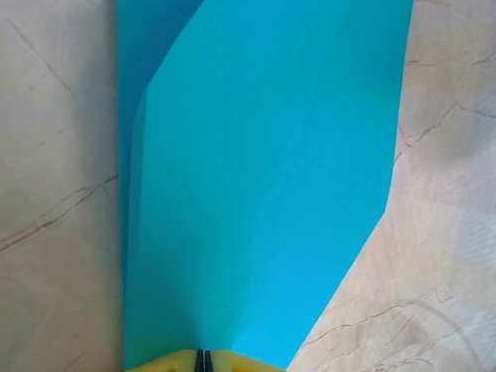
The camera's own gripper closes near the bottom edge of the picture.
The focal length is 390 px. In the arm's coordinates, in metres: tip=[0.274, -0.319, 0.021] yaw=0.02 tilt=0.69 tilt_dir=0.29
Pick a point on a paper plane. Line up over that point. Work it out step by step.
Paper plane: pixel (266, 181)
Spot straight below the gripper: (195, 363)
Error right in the image ≈ 0.020 m
Error up in the image ≈ 0.043 m
Image right, in the arm's axes = (cos(yaw), sin(yaw)) = (cos(0.02), sin(0.02)) = (1.000, 0.020)
Image up, in the arm's axes = (-sin(yaw), cos(yaw)) = (-0.020, 1.000)
Move = error right × image right + error up × image up = 0.020 × (1.000, 0.020) + 0.043 × (-0.020, 1.000) = (0.019, 0.043) m
New position = tip + move = (0.274, -0.319) + (0.019, 0.043) = (0.293, -0.276) m
Distance to move = √(0.019² + 0.043²) = 0.047 m
Already lined up (within 0.02 m)? 0.047 ≥ 0.02, so no
